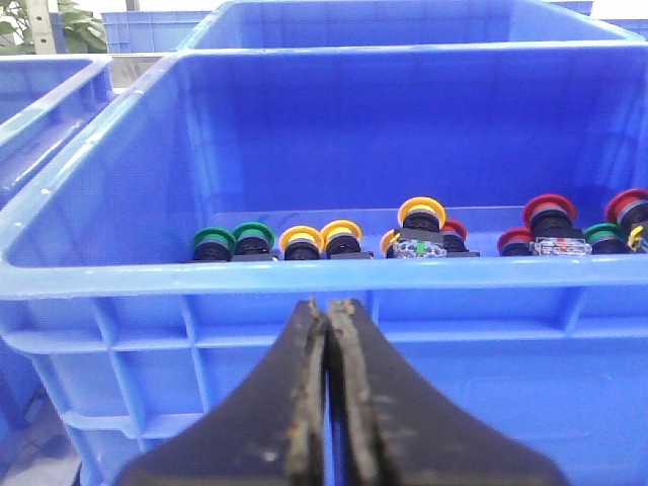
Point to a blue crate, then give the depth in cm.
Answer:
(152, 278), 16.1 cm

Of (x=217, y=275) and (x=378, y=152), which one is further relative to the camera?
(x=378, y=152)

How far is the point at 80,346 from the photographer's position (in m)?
0.174

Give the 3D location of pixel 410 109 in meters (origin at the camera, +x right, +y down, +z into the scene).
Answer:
(0.076, -0.100, 0.444)

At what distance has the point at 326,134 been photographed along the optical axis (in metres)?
0.455

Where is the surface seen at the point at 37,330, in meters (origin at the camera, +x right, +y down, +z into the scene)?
(-0.100, 0.037, 0.175)

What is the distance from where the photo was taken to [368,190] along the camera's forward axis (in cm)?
48.8

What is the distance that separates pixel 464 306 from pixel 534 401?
6.6cm

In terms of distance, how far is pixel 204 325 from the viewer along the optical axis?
0.175 m

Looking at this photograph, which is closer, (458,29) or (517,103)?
(517,103)

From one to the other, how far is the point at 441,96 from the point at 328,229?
0.154 m

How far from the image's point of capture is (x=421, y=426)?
6.4 centimetres

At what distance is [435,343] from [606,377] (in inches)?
2.89

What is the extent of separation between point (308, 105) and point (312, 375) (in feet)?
1.253

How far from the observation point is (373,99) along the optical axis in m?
0.439

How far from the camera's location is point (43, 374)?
18.6 cm

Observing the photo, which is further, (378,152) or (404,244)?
(378,152)

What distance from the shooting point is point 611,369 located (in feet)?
0.639
